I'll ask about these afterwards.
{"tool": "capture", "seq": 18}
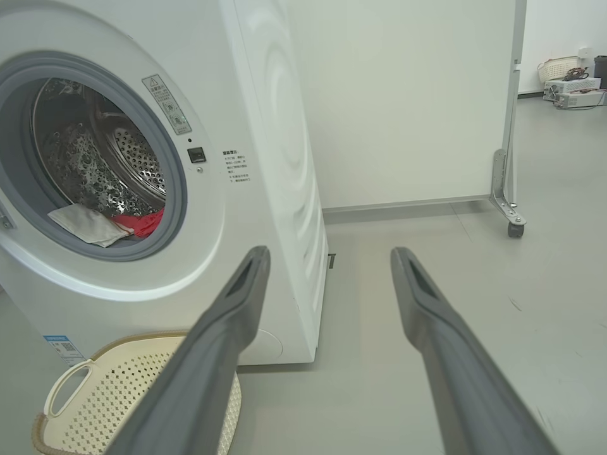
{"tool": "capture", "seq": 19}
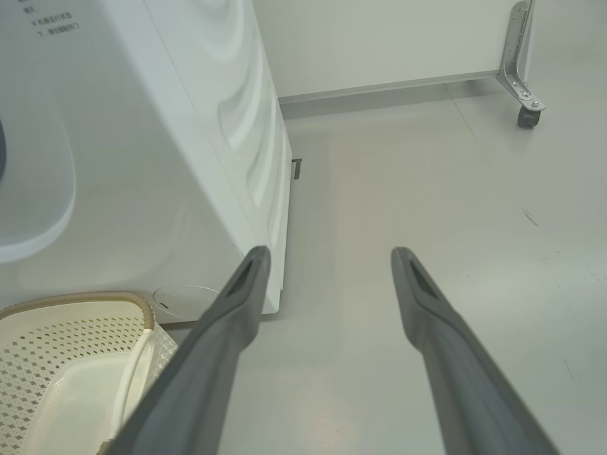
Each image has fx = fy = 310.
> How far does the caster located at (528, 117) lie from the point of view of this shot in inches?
27.4in
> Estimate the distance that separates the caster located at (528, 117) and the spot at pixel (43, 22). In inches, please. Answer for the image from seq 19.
33.5in
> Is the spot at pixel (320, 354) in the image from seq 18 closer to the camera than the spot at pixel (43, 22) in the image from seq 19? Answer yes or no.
no
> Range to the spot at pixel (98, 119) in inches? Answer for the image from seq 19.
9.5in
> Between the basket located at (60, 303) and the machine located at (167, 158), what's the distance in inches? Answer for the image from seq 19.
12.1in
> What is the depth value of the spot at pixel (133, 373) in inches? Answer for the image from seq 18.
24.0in
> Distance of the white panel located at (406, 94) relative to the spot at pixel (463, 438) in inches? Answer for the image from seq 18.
39.1in
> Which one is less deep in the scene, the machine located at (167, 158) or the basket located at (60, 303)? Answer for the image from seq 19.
the machine
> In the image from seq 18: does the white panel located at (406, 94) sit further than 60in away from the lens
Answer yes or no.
no
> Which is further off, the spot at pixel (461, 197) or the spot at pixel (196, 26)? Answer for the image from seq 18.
the spot at pixel (461, 197)
